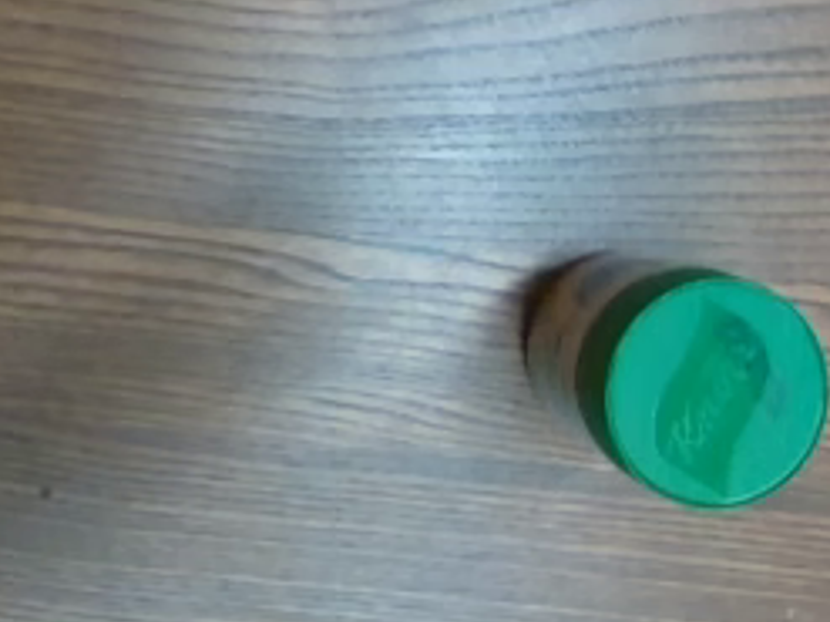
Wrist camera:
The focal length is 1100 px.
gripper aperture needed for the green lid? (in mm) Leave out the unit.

64

